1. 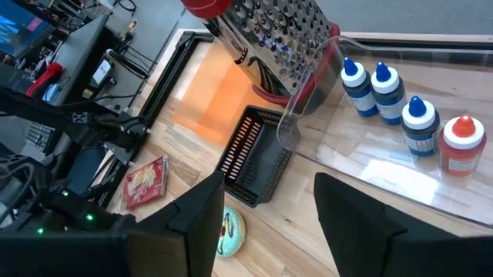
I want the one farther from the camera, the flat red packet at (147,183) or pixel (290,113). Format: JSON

{"estimate": "flat red packet at (147,183)"}

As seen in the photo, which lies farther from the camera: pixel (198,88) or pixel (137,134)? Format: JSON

{"estimate": "pixel (137,134)"}

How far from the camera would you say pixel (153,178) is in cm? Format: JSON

{"estimate_cm": 62.0}

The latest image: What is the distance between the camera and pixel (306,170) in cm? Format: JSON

{"estimate_cm": 40.4}

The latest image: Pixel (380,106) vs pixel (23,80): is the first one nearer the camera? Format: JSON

{"estimate": true}

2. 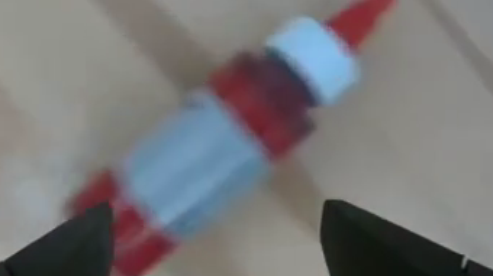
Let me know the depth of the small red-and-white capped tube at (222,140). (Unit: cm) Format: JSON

{"estimate_cm": 13.7}

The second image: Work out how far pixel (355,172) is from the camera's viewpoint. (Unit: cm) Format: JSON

{"estimate_cm": 17.6}

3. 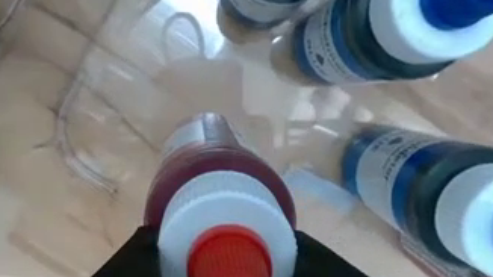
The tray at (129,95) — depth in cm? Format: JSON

{"estimate_cm": 21.2}

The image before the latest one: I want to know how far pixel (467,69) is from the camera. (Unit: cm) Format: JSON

{"estimate_cm": 17.8}

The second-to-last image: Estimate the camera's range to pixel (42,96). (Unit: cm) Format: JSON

{"estimate_cm": 16.1}

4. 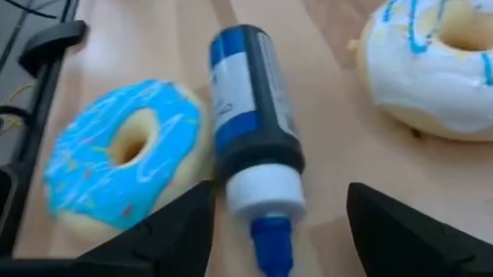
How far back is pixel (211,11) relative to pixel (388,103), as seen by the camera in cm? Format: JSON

{"estimate_cm": 11.1}

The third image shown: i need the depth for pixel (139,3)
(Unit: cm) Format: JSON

{"estimate_cm": 20.9}

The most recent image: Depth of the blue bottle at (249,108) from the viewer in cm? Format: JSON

{"estimate_cm": 12.4}

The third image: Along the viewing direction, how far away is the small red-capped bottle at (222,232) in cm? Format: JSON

{"estimate_cm": 8.9}

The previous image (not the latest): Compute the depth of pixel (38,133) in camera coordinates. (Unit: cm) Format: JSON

{"estimate_cm": 21.0}

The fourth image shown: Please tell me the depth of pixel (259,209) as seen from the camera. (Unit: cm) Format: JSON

{"estimate_cm": 10.5}

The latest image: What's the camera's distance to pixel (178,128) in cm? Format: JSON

{"estimate_cm": 13.7}

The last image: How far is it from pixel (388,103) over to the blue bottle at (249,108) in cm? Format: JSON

{"estimate_cm": 5.6}

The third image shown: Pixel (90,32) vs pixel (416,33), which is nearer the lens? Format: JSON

{"estimate": "pixel (416,33)"}

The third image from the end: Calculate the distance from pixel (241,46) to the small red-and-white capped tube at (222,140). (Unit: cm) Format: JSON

{"estimate_cm": 4.6}

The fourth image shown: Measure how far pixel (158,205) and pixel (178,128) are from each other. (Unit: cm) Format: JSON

{"estimate_cm": 3.3}

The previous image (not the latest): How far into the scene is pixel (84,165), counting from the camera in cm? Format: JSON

{"estimate_cm": 21.3}

